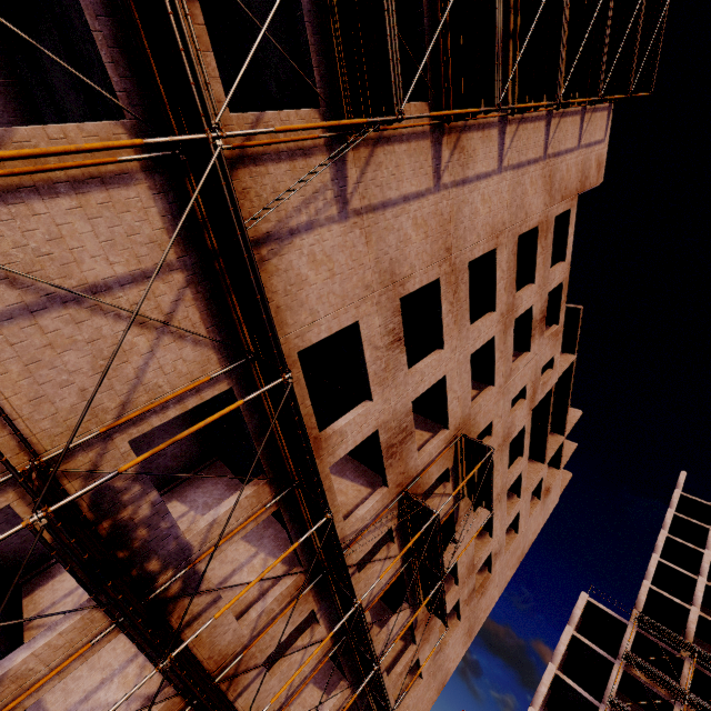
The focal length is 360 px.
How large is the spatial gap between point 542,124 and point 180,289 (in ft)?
52.6

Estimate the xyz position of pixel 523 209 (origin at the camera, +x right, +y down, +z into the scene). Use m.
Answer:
(7.30, -6.33, 15.41)

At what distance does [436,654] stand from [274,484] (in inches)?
780

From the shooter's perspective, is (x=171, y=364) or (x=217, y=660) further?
(x=217, y=660)

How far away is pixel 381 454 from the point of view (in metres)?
12.7

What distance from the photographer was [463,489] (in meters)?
17.6

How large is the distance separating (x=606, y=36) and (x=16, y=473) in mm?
20429

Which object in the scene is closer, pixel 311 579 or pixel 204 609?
pixel 204 609

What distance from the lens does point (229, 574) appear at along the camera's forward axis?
11.9m

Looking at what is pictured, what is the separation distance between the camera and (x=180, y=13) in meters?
4.39

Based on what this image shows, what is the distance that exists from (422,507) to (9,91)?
69.2ft

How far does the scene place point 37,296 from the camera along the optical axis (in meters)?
5.42

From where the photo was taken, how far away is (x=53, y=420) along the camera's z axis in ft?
19.4

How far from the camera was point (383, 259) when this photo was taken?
10305 millimetres

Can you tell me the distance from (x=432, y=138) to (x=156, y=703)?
16356mm

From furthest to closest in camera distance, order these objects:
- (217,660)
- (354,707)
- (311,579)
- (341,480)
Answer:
(354,707) → (341,480) → (311,579) → (217,660)

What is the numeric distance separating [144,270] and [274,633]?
36.7 feet

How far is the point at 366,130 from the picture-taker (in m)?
8.50

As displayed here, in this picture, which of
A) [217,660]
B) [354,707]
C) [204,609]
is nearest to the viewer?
[204,609]

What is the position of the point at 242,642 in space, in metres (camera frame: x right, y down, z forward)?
(-3.21, 8.17, 10.11)

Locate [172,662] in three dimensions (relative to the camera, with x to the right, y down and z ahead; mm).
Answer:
(-3392, 5701, 6598)

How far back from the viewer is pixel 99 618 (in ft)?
23.7

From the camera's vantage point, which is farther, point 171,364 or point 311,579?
point 311,579
